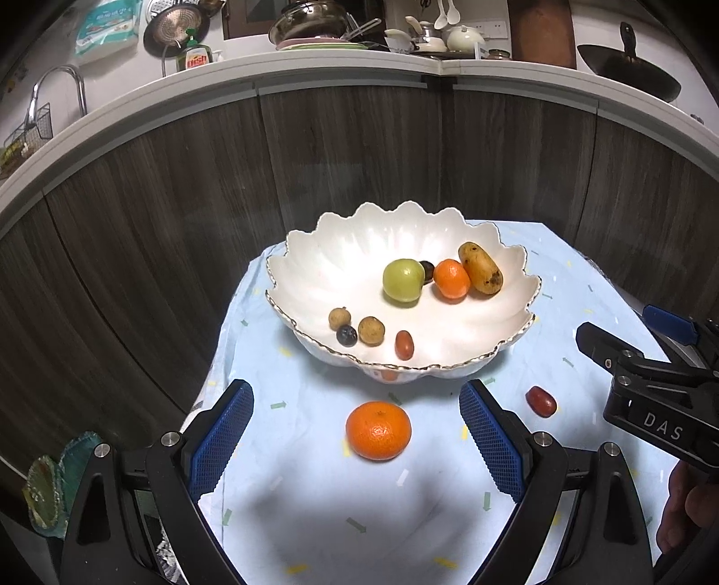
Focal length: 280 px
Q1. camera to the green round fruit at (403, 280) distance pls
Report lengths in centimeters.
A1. I'd estimate 28.5 centimeters.

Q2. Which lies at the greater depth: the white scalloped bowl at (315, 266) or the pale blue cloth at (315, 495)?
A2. The white scalloped bowl is deeper.

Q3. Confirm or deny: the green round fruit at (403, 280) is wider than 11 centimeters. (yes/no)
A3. no

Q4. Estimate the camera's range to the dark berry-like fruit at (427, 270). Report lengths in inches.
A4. That's 12.6 inches.

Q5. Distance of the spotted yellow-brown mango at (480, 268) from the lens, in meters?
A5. Somewhere near 0.276 meters.

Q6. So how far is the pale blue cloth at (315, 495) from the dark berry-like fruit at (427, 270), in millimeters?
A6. About 263 millimeters apart.

